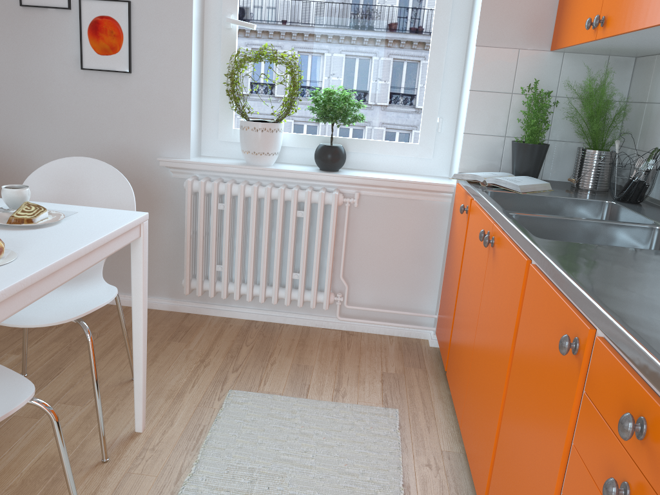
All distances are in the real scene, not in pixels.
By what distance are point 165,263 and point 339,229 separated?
0.92m

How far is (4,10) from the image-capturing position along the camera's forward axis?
107 inches

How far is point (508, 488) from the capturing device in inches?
53.9

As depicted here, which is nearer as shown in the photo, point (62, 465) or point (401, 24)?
point (62, 465)

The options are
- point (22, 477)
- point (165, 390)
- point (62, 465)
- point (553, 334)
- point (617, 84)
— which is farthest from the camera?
point (617, 84)

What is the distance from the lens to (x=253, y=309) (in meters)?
2.97

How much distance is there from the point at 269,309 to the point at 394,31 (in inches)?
59.3

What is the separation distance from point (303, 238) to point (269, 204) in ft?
0.74

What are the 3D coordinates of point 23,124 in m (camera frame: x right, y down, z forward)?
(-1.45, -0.58, 2.86)

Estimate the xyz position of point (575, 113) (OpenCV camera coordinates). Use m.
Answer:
(1.15, -0.56, 2.49)

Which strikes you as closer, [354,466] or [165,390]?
[354,466]

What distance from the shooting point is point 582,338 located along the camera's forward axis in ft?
3.36

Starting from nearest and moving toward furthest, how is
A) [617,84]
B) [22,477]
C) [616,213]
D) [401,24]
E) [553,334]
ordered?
1. [553,334]
2. [22,477]
3. [616,213]
4. [617,84]
5. [401,24]

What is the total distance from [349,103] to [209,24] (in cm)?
83

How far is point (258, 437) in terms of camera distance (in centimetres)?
198

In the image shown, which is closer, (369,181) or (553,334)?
(553,334)

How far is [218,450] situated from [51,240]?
901mm

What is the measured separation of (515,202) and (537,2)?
36.0 inches

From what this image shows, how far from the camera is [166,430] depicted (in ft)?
6.53

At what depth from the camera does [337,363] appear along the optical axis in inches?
101

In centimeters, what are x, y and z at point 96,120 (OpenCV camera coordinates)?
(-107, -60, 281)

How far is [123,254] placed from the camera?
2.98 m

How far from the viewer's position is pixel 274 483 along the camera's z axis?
176 cm
